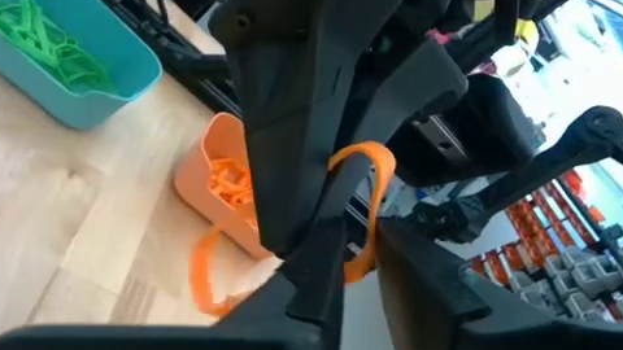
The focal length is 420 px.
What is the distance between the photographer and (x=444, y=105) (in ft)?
0.47

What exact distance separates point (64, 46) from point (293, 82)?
342mm

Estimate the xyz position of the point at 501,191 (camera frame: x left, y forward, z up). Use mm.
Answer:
(-306, 672, -26)

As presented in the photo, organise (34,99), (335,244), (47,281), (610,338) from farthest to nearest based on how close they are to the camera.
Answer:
1. (34,99)
2. (47,281)
3. (335,244)
4. (610,338)

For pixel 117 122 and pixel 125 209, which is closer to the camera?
pixel 125 209

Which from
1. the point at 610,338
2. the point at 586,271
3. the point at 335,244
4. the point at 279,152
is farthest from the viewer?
the point at 586,271

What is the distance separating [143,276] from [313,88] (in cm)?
28.1

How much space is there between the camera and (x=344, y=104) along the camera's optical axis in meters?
0.12

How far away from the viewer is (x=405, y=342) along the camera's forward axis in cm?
7.9

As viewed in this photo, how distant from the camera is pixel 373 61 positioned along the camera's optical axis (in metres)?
0.13

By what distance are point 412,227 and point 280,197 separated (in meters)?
0.66

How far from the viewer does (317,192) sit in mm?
110

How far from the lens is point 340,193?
0.376 feet

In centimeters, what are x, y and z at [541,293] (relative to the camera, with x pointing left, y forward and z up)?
(-173.9, 314.9, -89.6)

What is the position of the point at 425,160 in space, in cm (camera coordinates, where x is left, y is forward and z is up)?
(-5.4, 19.8, 0.7)

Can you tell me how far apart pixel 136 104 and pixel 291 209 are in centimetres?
39.2

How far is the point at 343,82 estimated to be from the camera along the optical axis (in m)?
0.12

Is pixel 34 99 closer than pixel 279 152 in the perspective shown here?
No

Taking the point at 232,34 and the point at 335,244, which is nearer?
the point at 335,244

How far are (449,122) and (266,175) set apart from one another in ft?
0.32

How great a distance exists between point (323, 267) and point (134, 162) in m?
0.36

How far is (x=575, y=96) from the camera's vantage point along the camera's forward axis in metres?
4.17

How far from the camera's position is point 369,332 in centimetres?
225.1
